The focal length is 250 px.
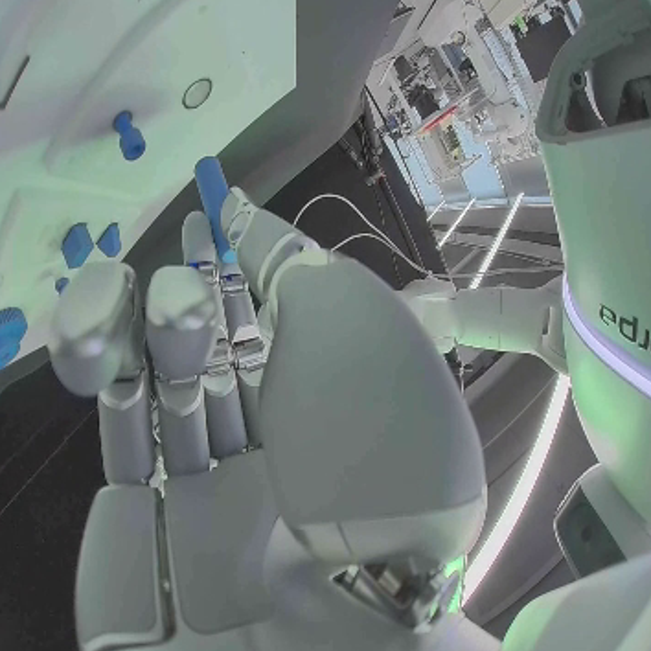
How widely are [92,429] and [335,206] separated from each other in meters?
0.97

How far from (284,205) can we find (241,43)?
1.761 ft

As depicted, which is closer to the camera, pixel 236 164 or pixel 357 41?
pixel 357 41

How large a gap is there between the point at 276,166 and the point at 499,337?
0.47 metres

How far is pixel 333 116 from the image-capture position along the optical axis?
0.39 metres

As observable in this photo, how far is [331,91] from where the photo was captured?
28.4 cm

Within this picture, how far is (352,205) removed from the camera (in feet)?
2.13

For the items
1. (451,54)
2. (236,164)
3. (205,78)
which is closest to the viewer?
(205,78)

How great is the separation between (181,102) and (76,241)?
4.16 inches

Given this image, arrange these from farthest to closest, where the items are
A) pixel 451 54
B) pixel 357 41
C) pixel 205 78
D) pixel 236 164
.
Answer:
pixel 451 54 → pixel 236 164 → pixel 357 41 → pixel 205 78

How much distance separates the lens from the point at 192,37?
0.264 ft

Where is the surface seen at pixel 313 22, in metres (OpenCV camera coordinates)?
(-0.002, -0.190, 0.138)

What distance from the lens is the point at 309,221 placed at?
651mm

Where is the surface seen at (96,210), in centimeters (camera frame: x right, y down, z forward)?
(-16.2, -6.4, 12.1)

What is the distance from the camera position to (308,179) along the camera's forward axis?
2.082 feet

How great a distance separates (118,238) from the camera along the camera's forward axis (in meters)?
0.15

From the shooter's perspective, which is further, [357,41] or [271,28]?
[357,41]

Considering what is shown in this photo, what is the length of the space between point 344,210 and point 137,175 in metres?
0.59

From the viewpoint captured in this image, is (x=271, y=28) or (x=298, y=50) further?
(x=298, y=50)

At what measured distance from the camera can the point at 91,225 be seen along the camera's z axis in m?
0.12

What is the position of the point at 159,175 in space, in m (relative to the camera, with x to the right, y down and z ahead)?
(-0.136, -0.099, 0.160)

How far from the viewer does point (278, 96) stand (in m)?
0.20

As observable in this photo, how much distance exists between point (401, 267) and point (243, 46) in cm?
65.1
